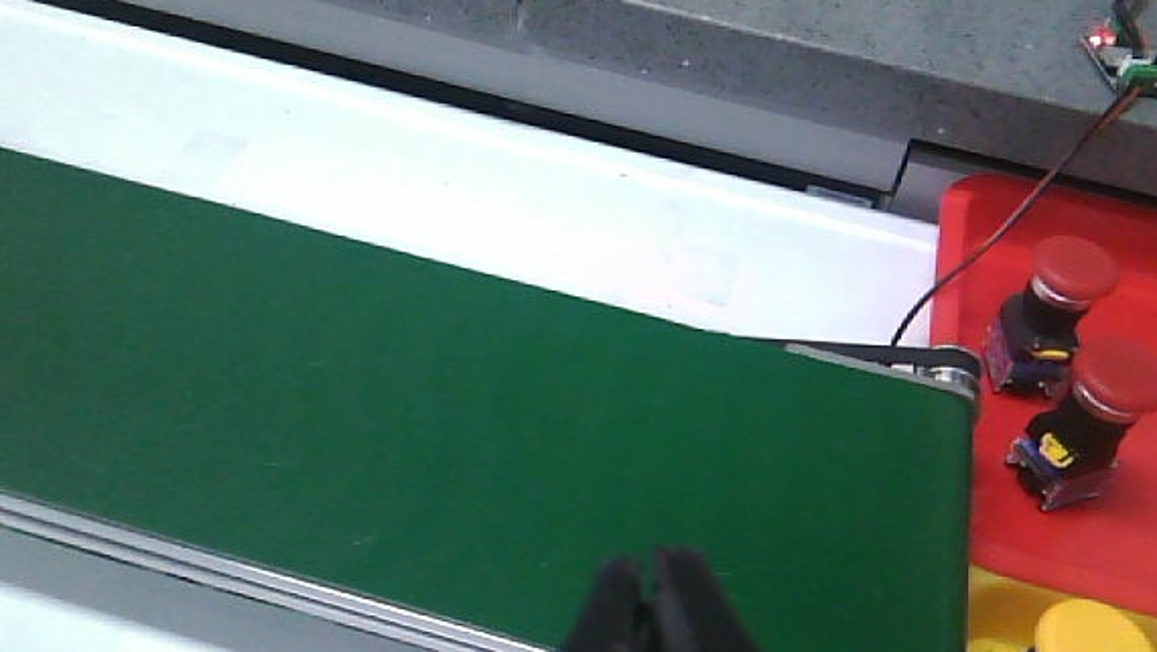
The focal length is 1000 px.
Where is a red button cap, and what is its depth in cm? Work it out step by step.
Pixel: (1070, 265)
Edge pixels: (1037, 244), (1110, 293)
Size in pixels = sqrt((1110 - 1037)^2 + (293 - 244)^2) = 88 px
Actual size ≈ 3.6 cm
Distance = focal length * actual size / size in pixels = 1000 * 3.6 / 88 = 40.9 cm
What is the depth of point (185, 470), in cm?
33.2
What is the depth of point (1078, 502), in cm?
44.1
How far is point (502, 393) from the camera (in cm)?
36.6
